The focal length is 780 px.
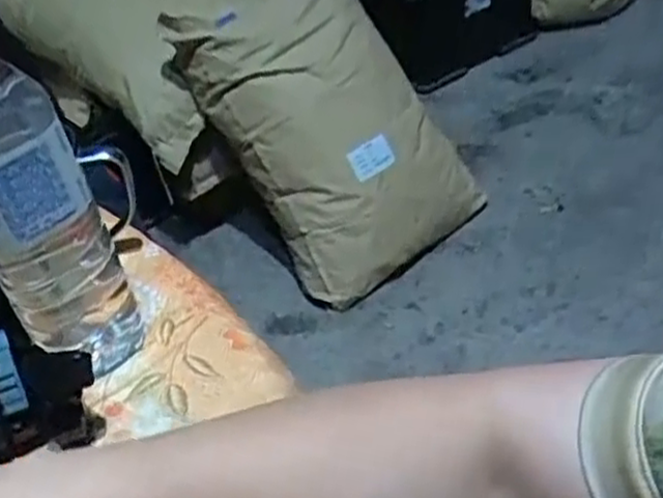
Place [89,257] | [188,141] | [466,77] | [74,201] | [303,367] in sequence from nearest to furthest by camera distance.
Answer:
[74,201]
[89,257]
[303,367]
[188,141]
[466,77]

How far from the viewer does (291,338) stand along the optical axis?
1.590 meters

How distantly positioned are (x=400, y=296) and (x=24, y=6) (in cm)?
103.7

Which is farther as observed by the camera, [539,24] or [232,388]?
[539,24]

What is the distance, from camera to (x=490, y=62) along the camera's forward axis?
7.642 feet

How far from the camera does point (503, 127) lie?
6.961 feet

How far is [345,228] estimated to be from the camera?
5.118 feet

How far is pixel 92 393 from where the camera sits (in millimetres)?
439

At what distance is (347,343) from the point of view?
156.5 cm

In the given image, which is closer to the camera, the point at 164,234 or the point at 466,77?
the point at 164,234

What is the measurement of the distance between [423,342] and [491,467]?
1.223m

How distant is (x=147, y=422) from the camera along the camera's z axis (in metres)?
0.414

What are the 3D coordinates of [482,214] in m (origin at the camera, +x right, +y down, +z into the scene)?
(0.339, -0.077, 1.798)

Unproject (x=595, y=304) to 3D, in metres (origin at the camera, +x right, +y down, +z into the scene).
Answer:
(0.487, 0.104, 1.483)

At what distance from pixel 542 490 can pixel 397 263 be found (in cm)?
130.8

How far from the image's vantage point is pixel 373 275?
158.7 cm

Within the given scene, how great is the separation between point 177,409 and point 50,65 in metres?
1.568

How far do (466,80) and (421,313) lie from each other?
873 mm

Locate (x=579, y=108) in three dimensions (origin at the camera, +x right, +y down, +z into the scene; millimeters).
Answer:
(618, -350, 2022)

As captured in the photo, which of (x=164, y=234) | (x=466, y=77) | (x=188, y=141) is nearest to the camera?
(x=188, y=141)

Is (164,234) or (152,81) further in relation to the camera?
(164,234)

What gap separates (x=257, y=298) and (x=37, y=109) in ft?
4.338

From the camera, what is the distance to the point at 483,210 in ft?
5.927
